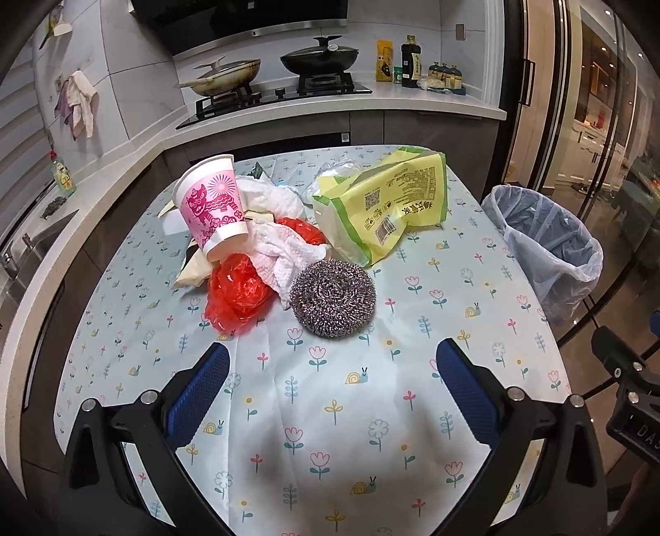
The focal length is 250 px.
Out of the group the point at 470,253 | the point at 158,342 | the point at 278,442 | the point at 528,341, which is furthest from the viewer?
the point at 470,253

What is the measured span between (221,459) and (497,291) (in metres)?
0.323

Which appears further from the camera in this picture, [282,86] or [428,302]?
[282,86]

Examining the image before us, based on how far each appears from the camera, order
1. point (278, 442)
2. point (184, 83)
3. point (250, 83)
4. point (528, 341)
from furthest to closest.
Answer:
point (250, 83)
point (184, 83)
point (528, 341)
point (278, 442)

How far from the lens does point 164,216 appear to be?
0.871ft

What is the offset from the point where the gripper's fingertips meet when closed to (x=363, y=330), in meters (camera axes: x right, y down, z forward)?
(0.031, 0.024, 0.102)

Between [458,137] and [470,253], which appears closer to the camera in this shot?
[470,253]

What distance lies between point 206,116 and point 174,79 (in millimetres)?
502

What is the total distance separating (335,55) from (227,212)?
882mm

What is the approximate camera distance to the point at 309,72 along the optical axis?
774 mm

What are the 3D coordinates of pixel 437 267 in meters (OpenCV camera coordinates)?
(0.122, -0.001, 0.273)

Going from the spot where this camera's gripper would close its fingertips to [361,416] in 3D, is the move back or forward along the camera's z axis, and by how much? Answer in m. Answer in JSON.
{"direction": "forward", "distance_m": 0.048}

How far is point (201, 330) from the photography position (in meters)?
0.248

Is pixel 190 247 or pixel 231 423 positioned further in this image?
pixel 190 247

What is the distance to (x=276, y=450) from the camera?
162 mm

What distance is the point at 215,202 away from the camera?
0.670 feet

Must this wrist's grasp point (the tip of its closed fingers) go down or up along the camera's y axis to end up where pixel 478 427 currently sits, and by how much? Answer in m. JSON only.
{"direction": "down", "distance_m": 0.021}

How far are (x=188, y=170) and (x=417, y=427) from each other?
30.4 cm

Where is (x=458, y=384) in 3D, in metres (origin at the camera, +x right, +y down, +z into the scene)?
(0.051, 0.047, 0.085)

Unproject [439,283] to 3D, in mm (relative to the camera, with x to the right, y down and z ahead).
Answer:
(118, 17, 258)

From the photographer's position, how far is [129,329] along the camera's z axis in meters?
0.252

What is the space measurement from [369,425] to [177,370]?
197 millimetres

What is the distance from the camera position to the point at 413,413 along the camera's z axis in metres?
0.174

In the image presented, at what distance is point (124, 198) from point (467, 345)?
0.818 metres

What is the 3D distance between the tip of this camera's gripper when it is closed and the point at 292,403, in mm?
104

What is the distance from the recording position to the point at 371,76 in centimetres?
103.3

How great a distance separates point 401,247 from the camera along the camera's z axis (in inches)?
11.79
